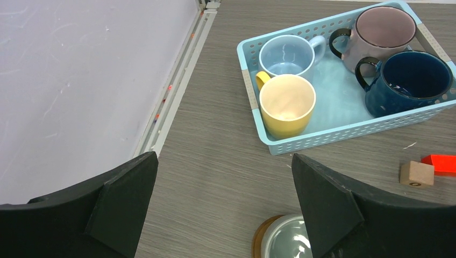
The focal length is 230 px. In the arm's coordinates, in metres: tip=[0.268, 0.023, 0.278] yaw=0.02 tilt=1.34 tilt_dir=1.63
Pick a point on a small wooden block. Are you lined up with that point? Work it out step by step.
Small wooden block: at (417, 173)
Where the gripper would land if lowered straight down: (253, 210)
Gap right in the picture ≈ 0.242 m
Gap up in the picture ≈ 0.039 m
Picture right, in the arm's axes = (cos(yaw), sin(yaw)) = (cos(0.02), sin(0.02)) = (1.000, 0.020)
Picture up, in the arm's axes = (-sin(yaw), cos(yaw)) = (-0.020, 1.000)
Move = gap right × picture right + gap up × picture up = 0.242 × (1.000, 0.020) + 0.039 × (-0.020, 1.000) = (0.241, 0.044) m
Target = tip + move = (0.268, 0.023) + (0.241, 0.044) = (0.509, 0.067) m
Distance to move = √(0.241² + 0.044²) = 0.245 m
Lined up (within 0.02 m)? 0.245 ≥ 0.02, so no
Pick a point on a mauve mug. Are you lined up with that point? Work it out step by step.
Mauve mug: at (379, 32)
Where the gripper would land if lowered straight down: (253, 210)
Gap right in the picture ≈ 0.227 m
Gap up in the picture ≈ 0.259 m
Picture right, in the arm's axes = (cos(yaw), sin(yaw)) = (cos(0.02), sin(0.02)) = (1.000, 0.020)
Picture up, in the arm's axes = (-sin(yaw), cos(yaw)) = (-0.020, 1.000)
Move = gap right × picture right + gap up × picture up = 0.227 × (1.000, 0.020) + 0.259 × (-0.020, 1.000) = (0.222, 0.264) m
Target = tip + move = (0.268, 0.023) + (0.222, 0.264) = (0.490, 0.287) m
Distance to move = √(0.222² + 0.264²) = 0.345 m
Lined up (within 0.02 m)? 0.345 ≥ 0.02, so no
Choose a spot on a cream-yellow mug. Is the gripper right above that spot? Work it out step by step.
Cream-yellow mug: at (286, 105)
Where the gripper would land if lowered straight down: (253, 210)
Gap right in the picture ≈ 0.065 m
Gap up in the picture ≈ 0.138 m
Picture right, in the arm's axes = (cos(yaw), sin(yaw)) = (cos(0.02), sin(0.02)) = (1.000, 0.020)
Picture up, in the arm's axes = (-sin(yaw), cos(yaw)) = (-0.020, 1.000)
Move = gap right × picture right + gap up × picture up = 0.065 × (1.000, 0.020) + 0.138 × (-0.020, 1.000) = (0.062, 0.139) m
Target = tip + move = (0.268, 0.023) + (0.062, 0.139) = (0.330, 0.162) m
Distance to move = √(0.062² + 0.139²) = 0.152 m
Lined up (within 0.02 m)? 0.152 ≥ 0.02, so no
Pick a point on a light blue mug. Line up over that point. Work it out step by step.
Light blue mug: at (286, 56)
Where the gripper would land if lowered straight down: (253, 210)
Gap right in the picture ≈ 0.081 m
Gap up in the picture ≈ 0.261 m
Picture right, in the arm's axes = (cos(yaw), sin(yaw)) = (cos(0.02), sin(0.02)) = (1.000, 0.020)
Picture up, in the arm's axes = (-sin(yaw), cos(yaw)) = (-0.020, 1.000)
Move = gap right × picture right + gap up × picture up = 0.081 × (1.000, 0.020) + 0.261 × (-0.020, 1.000) = (0.076, 0.263) m
Target = tip + move = (0.268, 0.023) + (0.076, 0.263) = (0.344, 0.286) m
Distance to move = √(0.076² + 0.263²) = 0.274 m
Lined up to begin with (within 0.02 m)? 0.274 ≥ 0.02, so no
